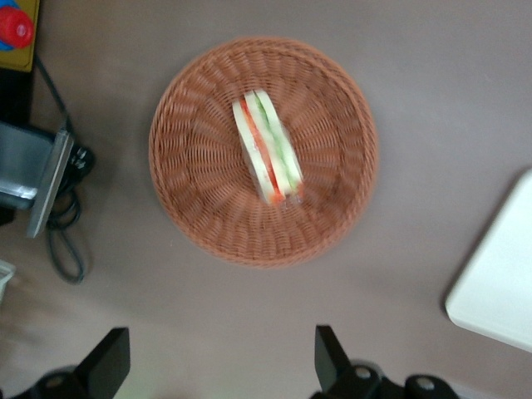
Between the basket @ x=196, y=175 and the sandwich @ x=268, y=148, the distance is 14.1 centimeters.
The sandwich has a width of 5.4 centimeters.
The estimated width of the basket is 29.1 centimeters.
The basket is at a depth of 46.1 centimeters.
